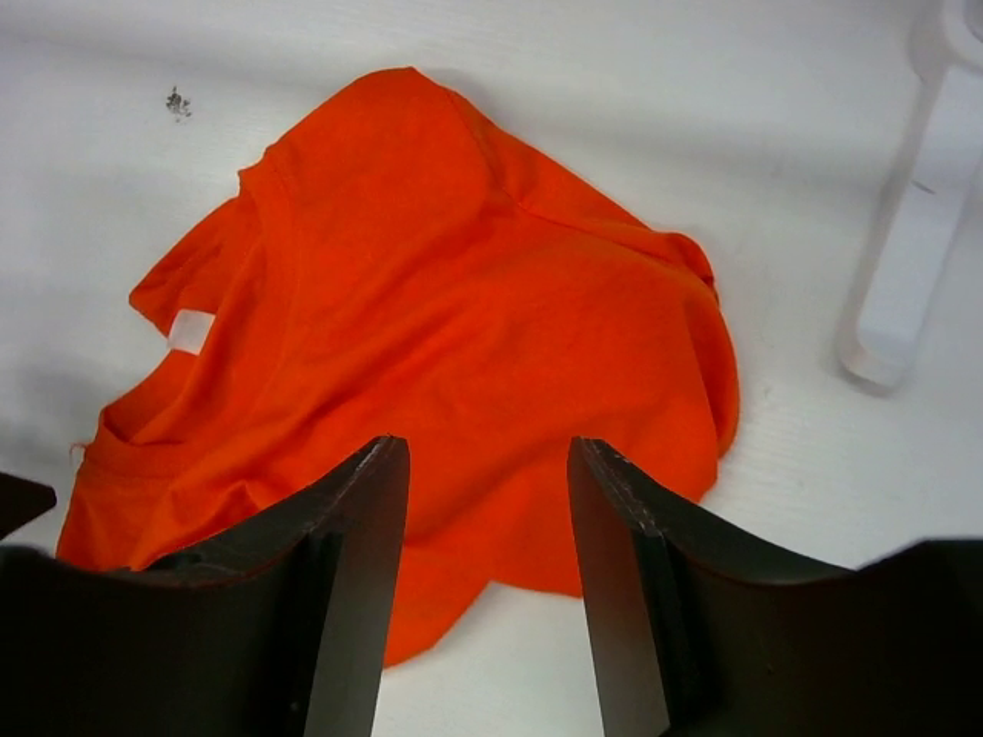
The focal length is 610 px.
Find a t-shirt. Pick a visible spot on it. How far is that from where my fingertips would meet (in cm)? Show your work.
Where the fingertips would meet: pixel (486, 450), depth ≈ 14.9 cm
T-shirt: pixel (446, 292), depth ≈ 31.4 cm
Forward = object depth - fingertip depth = 31.4 - 14.9 = 16.5 cm
Right of the fingertips ≈ -2.1 cm
Down from the fingertips ≈ -5.9 cm
Straight-line distance = √(forward² + right² + down²) = √(16.5² + (-2.1)² + (-5.9)²) = 17.6 cm
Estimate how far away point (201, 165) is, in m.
0.360
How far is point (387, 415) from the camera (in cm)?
30.0
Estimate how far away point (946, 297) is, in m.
0.308
